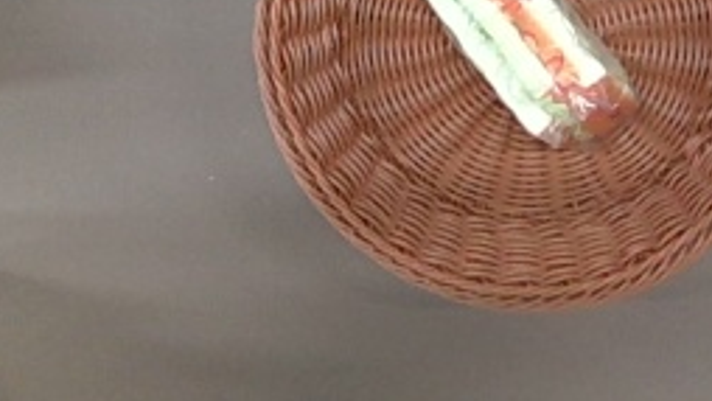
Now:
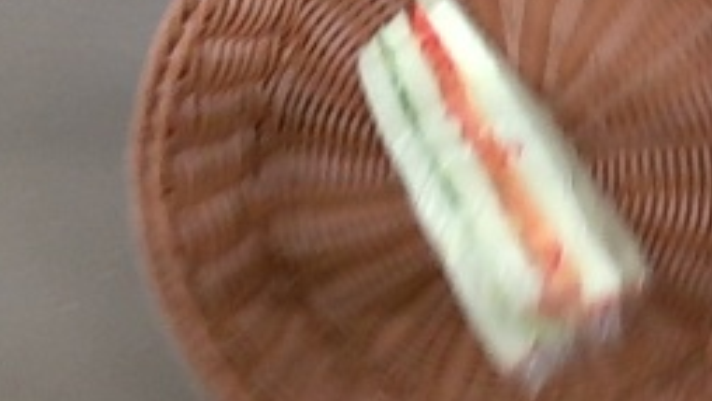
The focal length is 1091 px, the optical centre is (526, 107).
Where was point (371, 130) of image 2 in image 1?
[422, 13]
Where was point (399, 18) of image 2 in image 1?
out of view
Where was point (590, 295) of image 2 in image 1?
[585, 83]
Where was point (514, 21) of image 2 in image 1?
out of view
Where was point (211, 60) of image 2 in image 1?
out of view
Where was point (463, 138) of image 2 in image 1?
out of view
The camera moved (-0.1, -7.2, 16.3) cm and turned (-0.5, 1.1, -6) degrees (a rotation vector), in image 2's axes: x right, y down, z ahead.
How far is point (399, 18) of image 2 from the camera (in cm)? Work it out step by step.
Match in image 1: out of view, so can't triangulate
Depth ≈ 42.3 cm
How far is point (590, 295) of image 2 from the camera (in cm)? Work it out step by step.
Match in image 1: (585, 83)
Lens distortion: small
Corrected for the turn = (585, 83) rotated by (0.5, -1.1, 6) degrees = (567, 79)
Shift in y = 79 − 295 = -216 px
Pixels from centre = 79 − 107 = -28 px
Depth = (focal length × move down − pixels from centre × move ahead) ÷ shift = (1091 × (-7.2) − (-28) × 16.3) ÷ (-216) = (-7855.2 − (-456.4)) ÷ (-216) = -7398.8 ÷ (-216) = 34.3 cm
